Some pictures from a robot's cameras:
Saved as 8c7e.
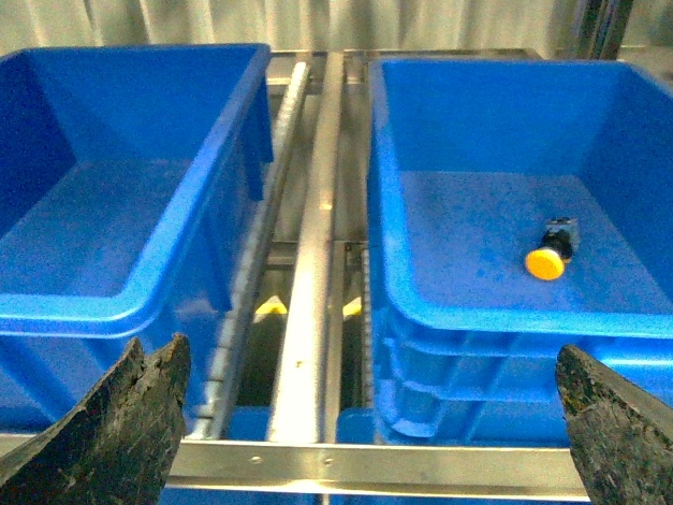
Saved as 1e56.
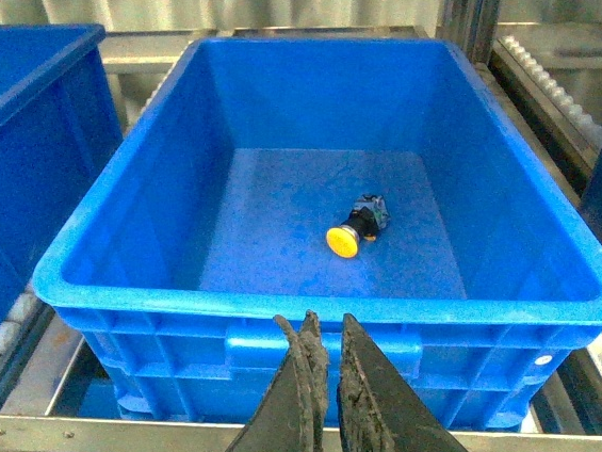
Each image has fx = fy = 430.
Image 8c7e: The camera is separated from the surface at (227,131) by 16 in.
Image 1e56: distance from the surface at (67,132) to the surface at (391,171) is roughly 17 in
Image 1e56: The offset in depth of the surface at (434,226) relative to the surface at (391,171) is -4 in.
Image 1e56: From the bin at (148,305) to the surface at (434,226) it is 15 in.
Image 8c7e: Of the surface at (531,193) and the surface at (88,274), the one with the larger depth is the surface at (531,193).
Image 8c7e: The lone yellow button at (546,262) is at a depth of 19 in.
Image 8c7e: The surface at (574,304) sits 18 in from the camera.
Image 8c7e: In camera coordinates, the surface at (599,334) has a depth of 8 in.
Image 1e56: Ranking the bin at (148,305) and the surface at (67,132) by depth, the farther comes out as the surface at (67,132).
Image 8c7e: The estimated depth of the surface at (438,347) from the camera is 9 in.
